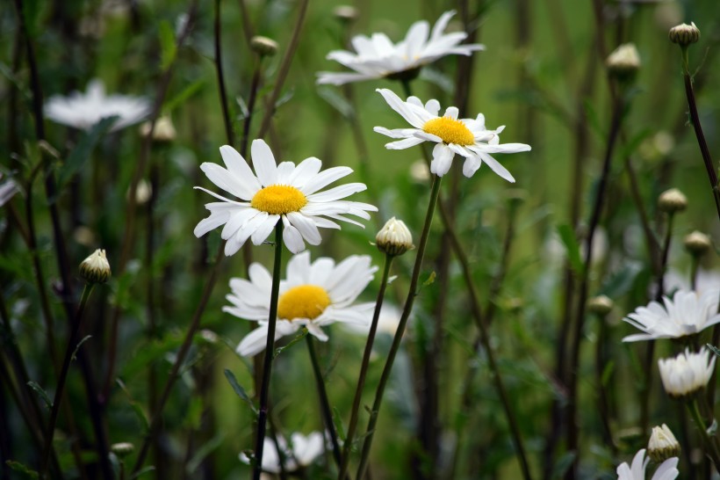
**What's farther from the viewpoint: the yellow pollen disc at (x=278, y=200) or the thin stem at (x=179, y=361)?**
The thin stem

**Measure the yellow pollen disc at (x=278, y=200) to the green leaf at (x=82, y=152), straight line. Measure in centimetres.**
10.7 centimeters

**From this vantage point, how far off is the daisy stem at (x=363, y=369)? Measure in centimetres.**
34.8 centimeters

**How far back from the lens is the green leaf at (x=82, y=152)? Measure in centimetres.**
41.7 centimeters

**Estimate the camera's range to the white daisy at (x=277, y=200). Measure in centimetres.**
33.9 centimeters

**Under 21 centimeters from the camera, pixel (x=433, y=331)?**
No

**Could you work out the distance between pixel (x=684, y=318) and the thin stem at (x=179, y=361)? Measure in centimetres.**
15.9 centimeters

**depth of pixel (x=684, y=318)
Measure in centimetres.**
36.2 centimeters

